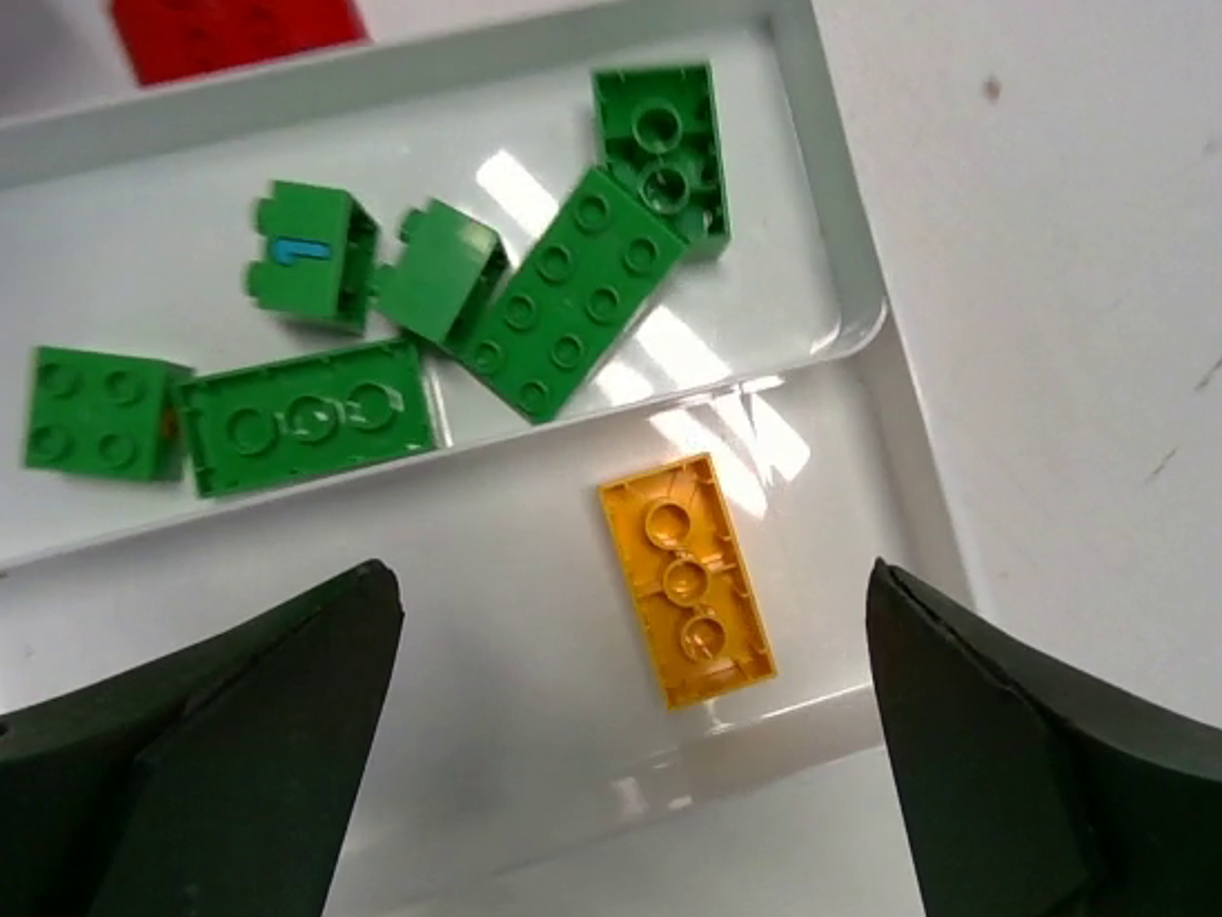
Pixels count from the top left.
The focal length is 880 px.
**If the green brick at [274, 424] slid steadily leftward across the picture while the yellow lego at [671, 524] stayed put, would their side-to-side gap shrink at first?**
No

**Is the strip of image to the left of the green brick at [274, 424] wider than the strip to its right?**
No

